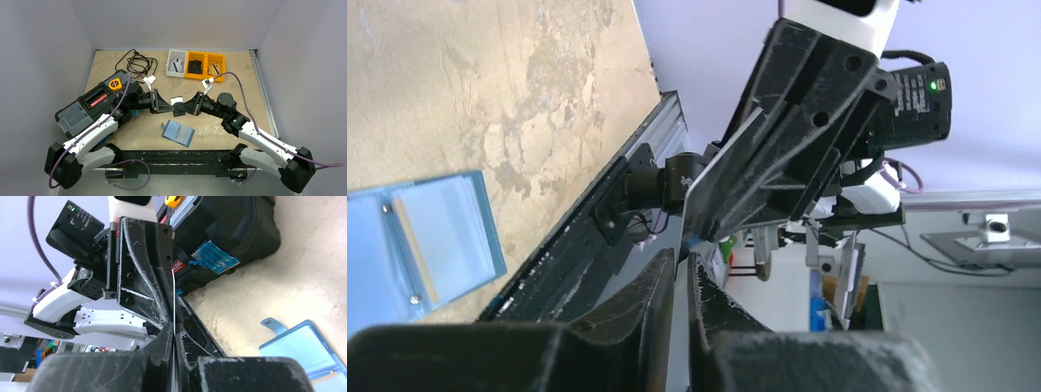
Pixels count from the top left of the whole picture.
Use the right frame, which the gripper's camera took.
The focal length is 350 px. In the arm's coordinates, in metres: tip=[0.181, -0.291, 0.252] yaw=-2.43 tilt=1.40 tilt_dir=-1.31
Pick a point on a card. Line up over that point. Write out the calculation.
Card: pixel (720, 176)
Where the gripper would land: (348, 264)
Offset right in the image ≈ 0.009 m
Offset up in the image ≈ 0.038 m
Image right, in the arm's axes = (cos(yaw), sin(yaw)) = (cos(-2.43), sin(-2.43)) = (-0.757, -0.653)
Image up, in the arm's axes = (-sin(yaw), cos(yaw)) = (0.653, -0.757)
Move = offset right * image right + offset up * image up = 0.009 * (-0.757, -0.653) + 0.038 * (0.653, -0.757) = (0.018, -0.035) m
New position = tip + move = (0.181, -0.291) + (0.018, -0.035) = (0.199, -0.326) m
Length of the move = sqrt(0.018^2 + (-0.035)^2) = 0.039 m
Lined up before moving (within 0.02 m)? 0.039 >= 0.02, so no
